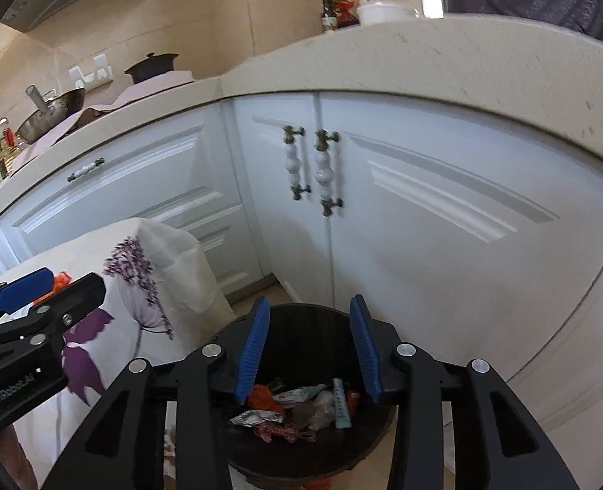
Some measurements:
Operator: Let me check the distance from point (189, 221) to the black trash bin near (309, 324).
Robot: Measured point to point, point (189, 221) and the black trash bin near (309, 324) are 489 mm apart.
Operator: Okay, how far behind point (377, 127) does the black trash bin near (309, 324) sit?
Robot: The camera's distance to the black trash bin near (309, 324) is greater than its distance to point (377, 127) by 168 mm.
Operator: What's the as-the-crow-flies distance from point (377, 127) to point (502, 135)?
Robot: A string stretched from point (377, 127) to point (502, 135) would measure 130 mm.
